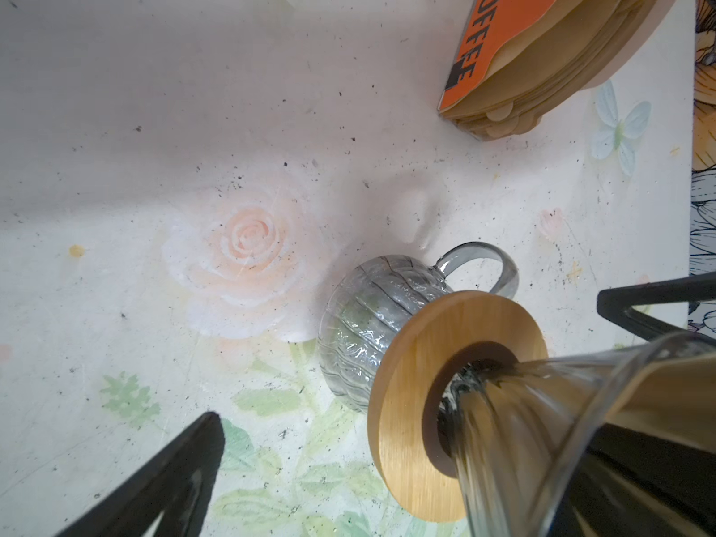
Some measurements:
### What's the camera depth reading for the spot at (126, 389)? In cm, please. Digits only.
18.6

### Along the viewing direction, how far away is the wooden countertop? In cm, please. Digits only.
not visible

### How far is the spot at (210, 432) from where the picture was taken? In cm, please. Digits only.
9.3

